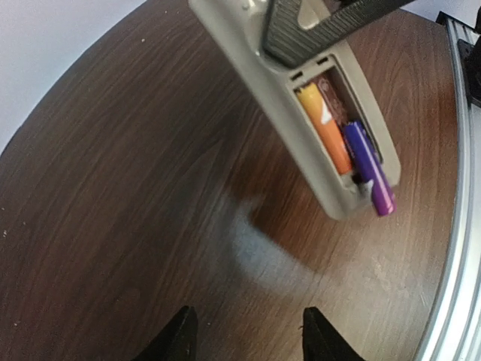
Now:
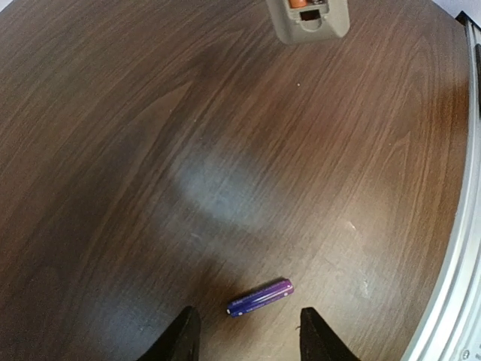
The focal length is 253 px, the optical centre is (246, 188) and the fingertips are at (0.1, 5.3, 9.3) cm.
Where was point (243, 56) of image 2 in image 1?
[256, 115]
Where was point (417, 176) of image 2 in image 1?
[411, 176]
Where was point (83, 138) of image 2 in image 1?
[148, 191]
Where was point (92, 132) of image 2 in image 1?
[155, 186]
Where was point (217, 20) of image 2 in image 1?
[232, 85]
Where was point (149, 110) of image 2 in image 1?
[196, 165]
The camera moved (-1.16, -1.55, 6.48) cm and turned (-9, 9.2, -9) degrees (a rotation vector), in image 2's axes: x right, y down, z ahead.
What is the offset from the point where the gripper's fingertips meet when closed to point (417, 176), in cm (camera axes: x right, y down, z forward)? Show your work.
In image 1: (411, 176)
Lens distortion: noticeable, but triangulation still works here
Without the rotation = (411, 176) rotated by (9, -9.2, 9) degrees = (363, 160)
Parallax in x = 363 - 417 = -54 px
Pixels from centre = 363 - 246 = 117 px
Depth = (focal length * move right - pixels from centre * move ahead) / parallax = (253 * (-1.16) - 117 * 6.48) / (-54) = (-293.48 - 758.16) / (-54) = -1051.64 / (-54) = 19.5 cm
Right of the camera ~ 15.6 cm
Down from the camera ~ -1.1 cm
From the fingertips = (right, down, depth) - fingertips = (15.6, -1.1, 19.5) - (0.1, 5.3, 9.3) = (15.5, -6.4, 10.2) cm
Between the fingers? no
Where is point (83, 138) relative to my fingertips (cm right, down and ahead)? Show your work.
In image 1: (148, 191)
Lens distortion: too large to triangulate
Depth by eye ~ 17.0 cm
Right of the camera ~ -13.0 cm
Down from the camera ~ -4.0 cm
From the fingertips = (right, down, depth) - fingertips = (-13.0, -4.0, 17.0) - (0.1, 5.3, 9.3) = (-13.1, -9.3, 7.7) cm
Between the fingers? no
